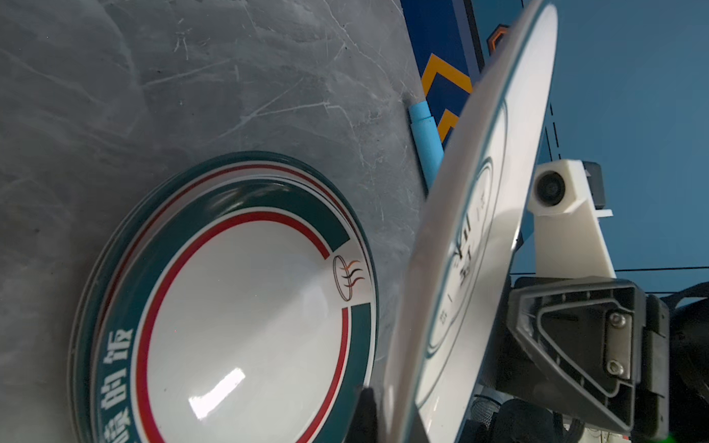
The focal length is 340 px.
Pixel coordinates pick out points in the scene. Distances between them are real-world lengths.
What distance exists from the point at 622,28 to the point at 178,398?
559 millimetres

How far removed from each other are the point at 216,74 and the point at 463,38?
0.39 meters

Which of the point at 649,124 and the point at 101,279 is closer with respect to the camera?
the point at 101,279

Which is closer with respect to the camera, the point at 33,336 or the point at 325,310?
the point at 33,336

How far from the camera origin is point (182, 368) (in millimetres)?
172

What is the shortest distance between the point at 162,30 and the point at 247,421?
0.701 feet

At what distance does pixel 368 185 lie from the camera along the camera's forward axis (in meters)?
0.36

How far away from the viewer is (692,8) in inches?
13.99

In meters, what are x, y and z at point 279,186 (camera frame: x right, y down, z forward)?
(-0.045, -0.021, 0.219)

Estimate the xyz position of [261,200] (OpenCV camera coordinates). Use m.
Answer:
(-0.054, -0.012, 0.211)

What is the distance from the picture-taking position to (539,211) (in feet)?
0.61

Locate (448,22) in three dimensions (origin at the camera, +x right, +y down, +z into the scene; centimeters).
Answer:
(14.1, -27.8, 49.1)

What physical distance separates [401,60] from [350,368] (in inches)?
13.96

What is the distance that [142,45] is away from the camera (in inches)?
7.96

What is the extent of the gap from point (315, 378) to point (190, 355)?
0.287ft

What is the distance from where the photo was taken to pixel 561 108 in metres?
0.46

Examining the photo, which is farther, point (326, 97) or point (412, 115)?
point (412, 115)

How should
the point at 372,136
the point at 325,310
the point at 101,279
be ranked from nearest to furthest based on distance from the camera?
the point at 101,279 → the point at 325,310 → the point at 372,136

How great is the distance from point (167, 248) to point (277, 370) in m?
0.09

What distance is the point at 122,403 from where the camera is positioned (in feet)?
0.49

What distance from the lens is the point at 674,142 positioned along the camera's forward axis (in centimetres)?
40.8

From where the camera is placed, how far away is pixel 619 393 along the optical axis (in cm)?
14.6

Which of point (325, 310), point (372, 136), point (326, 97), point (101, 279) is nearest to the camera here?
point (101, 279)
